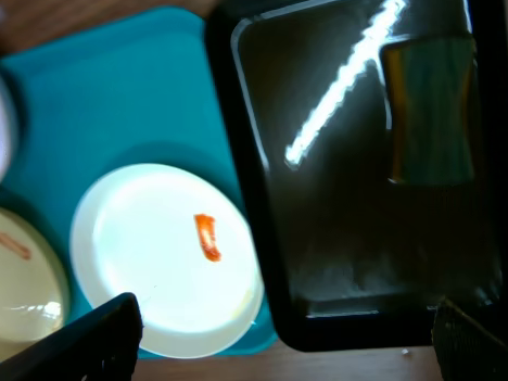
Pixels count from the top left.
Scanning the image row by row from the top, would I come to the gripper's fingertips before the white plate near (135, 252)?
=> No.
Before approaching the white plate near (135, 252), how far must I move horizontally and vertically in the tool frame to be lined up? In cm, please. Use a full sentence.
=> The sideways and vertical offset from the gripper's axis to the white plate near (135, 252) is 14.5 cm to the left and 12.8 cm down.
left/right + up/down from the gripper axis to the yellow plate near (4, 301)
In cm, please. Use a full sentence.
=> In the end effector's frame, pointing the fingers straight at the yellow plate near (4, 301) calls for a shift of 31.6 cm to the left and 21.1 cm down.
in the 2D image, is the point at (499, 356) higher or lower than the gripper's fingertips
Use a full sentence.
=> In the 2D image, the point at (499, 356) appears lower than the gripper's fingertips.
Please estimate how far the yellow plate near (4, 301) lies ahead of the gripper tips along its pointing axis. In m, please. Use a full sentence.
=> Along where the gripper points, the separation between its tips and the yellow plate near (4, 301) is 0.227 m.
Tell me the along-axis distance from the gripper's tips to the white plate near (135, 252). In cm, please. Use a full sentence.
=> For the fingertips to be even with the white plate near (135, 252), the arm must advance 20.6 cm.
